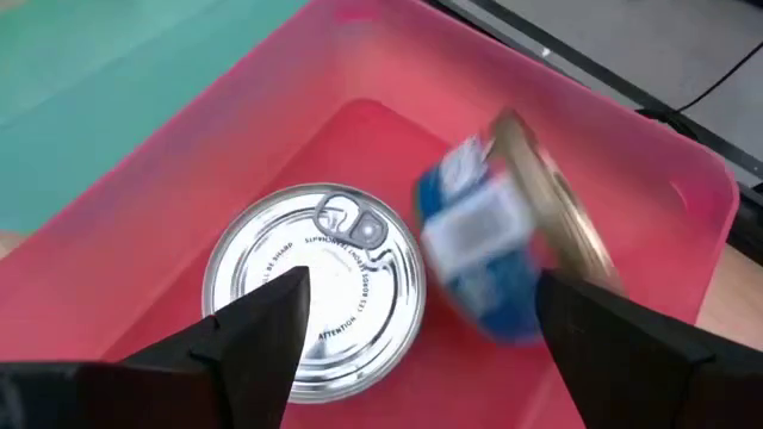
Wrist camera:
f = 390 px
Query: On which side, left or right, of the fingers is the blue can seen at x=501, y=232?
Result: right
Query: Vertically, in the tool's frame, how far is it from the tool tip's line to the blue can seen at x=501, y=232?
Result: 0.009 m up
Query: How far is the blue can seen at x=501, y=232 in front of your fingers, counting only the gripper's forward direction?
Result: around 0.013 m
